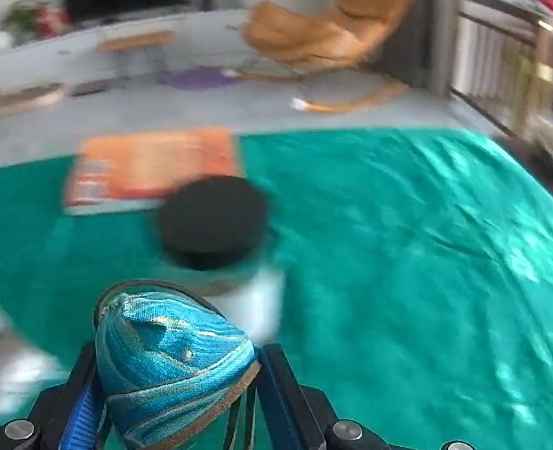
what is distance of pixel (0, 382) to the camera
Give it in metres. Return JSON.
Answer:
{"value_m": 0.22}
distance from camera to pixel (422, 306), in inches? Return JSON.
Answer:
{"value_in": 13}
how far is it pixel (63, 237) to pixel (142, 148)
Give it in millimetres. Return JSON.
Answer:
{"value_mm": 163}
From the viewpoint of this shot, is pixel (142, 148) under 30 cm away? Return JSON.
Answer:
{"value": false}
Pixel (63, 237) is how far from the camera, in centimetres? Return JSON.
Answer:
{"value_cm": 40}
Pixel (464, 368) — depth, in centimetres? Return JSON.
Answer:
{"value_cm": 28}
